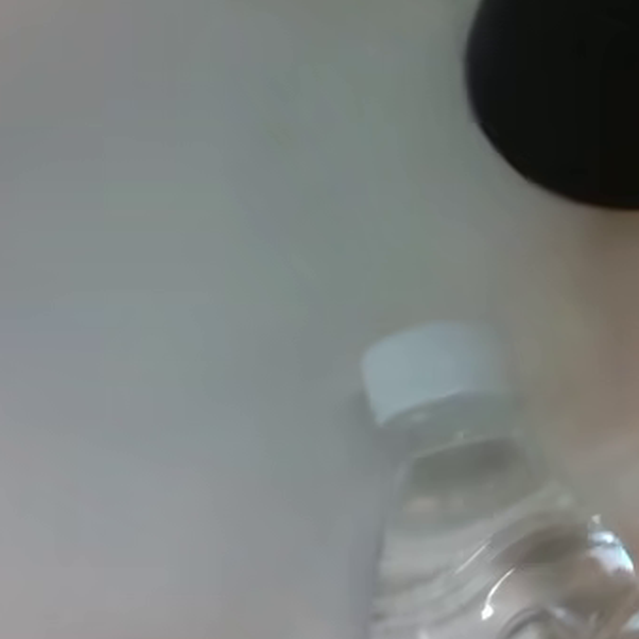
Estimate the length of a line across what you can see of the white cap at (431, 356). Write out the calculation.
Actual size ~ 1.6 cm
Edges: (424, 324), (441, 399)
Size in pixels = sqrt((441 - 424)**2 + (399 - 324)**2) = 77 px
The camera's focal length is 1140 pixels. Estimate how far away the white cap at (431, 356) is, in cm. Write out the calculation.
Distance = focal length * actual size / size in pixels = 1140 * 1.6 / 77 = 23.7 cm
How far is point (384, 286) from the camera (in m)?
0.285
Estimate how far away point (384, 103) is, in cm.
30.3
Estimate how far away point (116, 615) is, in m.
0.254
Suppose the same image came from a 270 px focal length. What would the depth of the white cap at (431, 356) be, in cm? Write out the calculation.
Distance = focal length * actual size / size in pixels = 270 * 1.6 / 77 = 5.6 cm
